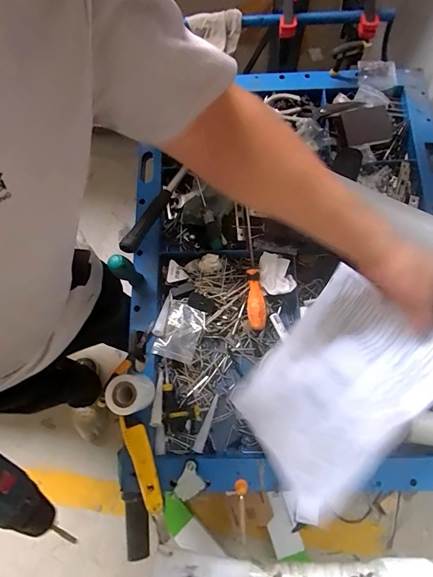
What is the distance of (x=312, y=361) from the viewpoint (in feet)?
1.741

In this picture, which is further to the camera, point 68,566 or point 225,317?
point 68,566

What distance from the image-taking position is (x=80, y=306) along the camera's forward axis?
1.694ft

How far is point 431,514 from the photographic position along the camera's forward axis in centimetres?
119.9

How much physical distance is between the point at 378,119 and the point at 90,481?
1392mm

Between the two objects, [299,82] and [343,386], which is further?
[299,82]

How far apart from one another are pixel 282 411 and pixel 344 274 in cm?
22.9

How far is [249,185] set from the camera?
15.04 inches

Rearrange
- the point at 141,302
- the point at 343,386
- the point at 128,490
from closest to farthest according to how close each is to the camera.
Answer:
the point at 343,386 < the point at 141,302 < the point at 128,490

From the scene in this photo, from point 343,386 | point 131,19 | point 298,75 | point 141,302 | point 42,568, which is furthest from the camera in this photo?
point 42,568

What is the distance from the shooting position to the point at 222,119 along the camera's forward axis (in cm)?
34.2

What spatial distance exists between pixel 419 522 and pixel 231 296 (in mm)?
1177

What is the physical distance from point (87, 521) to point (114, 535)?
11.0cm

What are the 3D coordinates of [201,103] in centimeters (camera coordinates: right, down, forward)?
(-1.1, -14.2, 26.7)

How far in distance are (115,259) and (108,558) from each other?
4.022ft

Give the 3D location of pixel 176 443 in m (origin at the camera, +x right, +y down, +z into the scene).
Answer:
(-0.068, 0.262, 0.600)

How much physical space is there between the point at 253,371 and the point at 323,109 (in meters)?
0.521

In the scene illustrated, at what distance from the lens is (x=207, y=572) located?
1.590ft

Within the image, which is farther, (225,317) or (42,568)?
(42,568)

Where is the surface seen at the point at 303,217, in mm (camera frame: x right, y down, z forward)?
(97, -80, 388)

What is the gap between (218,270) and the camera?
0.644 meters

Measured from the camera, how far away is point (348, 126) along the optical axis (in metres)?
0.675

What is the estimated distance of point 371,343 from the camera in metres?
0.473
